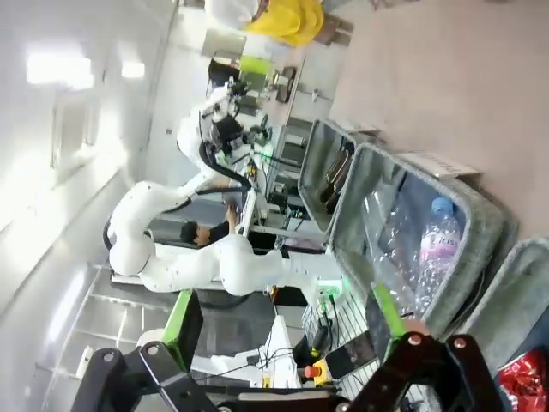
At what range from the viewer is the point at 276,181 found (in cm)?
238.9

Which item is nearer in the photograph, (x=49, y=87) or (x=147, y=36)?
(x=49, y=87)

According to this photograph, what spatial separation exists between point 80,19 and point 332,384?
3.207 m

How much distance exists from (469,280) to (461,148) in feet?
0.697

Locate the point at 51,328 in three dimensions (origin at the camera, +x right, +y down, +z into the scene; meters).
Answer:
(-2.270, 1.171, 2.403)

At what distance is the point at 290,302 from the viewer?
2.373m

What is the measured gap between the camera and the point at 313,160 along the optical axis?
84.2 cm

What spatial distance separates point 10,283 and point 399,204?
266.3 centimetres

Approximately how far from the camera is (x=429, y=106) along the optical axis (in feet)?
1.598

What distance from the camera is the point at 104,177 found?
11.328 ft

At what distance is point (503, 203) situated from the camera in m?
0.320

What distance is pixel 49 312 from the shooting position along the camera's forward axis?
238.3cm

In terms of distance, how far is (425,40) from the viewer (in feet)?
1.633

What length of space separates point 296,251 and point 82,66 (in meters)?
2.774

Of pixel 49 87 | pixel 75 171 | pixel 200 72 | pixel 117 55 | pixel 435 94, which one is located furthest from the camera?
pixel 200 72

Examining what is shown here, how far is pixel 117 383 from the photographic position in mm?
81

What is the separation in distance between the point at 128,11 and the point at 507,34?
3.957 metres

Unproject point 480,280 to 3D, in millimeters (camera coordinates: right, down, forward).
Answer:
(247, 82, 311)

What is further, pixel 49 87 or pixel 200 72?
pixel 200 72

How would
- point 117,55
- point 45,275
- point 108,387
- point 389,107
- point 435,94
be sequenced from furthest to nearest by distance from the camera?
point 117,55 → point 45,275 → point 389,107 → point 435,94 → point 108,387

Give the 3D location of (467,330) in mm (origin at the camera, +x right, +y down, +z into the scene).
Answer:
(193, 118, 256)

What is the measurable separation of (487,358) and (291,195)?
87.05 inches
